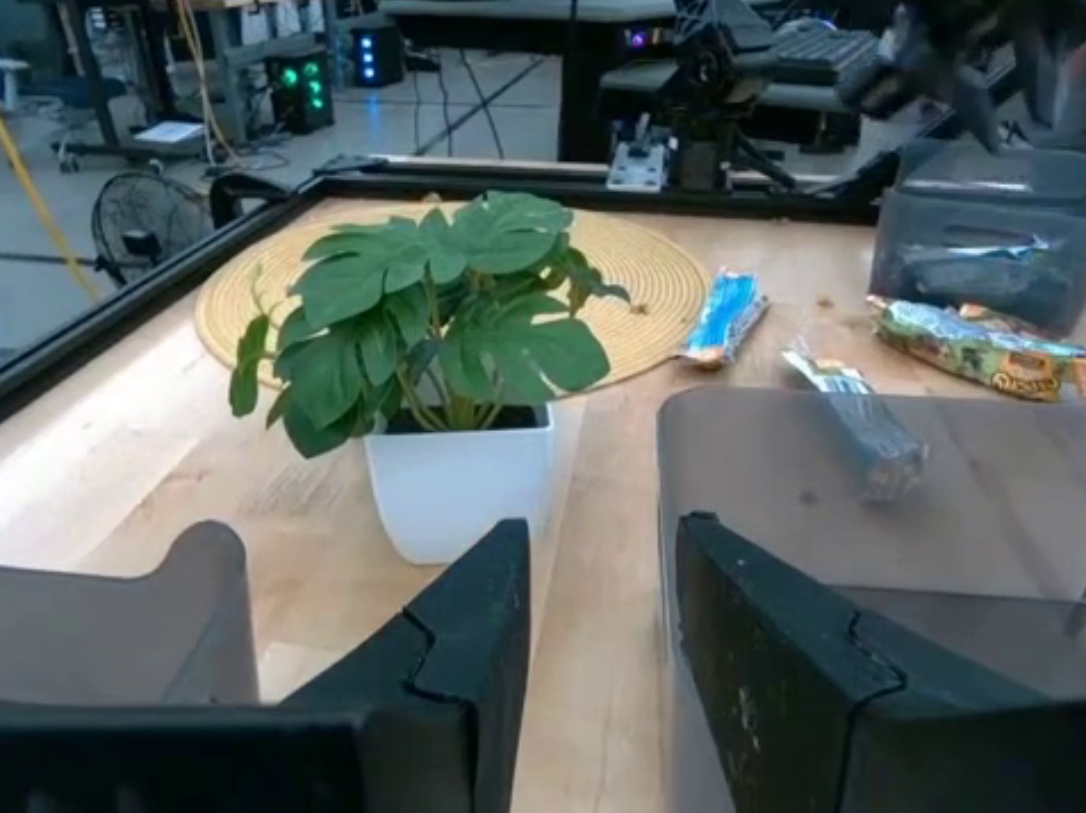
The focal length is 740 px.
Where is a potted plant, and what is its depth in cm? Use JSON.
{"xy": [429, 347], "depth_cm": 22.2}
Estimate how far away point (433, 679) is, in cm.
6.1
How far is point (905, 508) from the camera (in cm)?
26.5
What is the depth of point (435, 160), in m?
0.79
